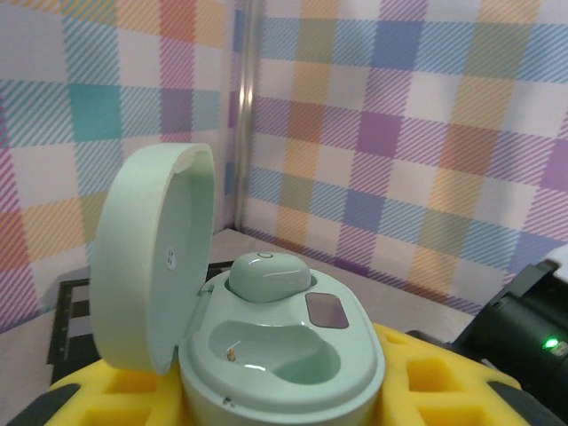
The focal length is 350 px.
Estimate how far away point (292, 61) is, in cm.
80.3
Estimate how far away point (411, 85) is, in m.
0.69
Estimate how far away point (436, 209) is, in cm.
72.8
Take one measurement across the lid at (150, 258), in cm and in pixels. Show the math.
Real span ≈ 3.9 cm
Edge pixels: (133, 369), (168, 144)
Span in pixels = √((168 - 133)² + (369 - 144)²) = 228 px
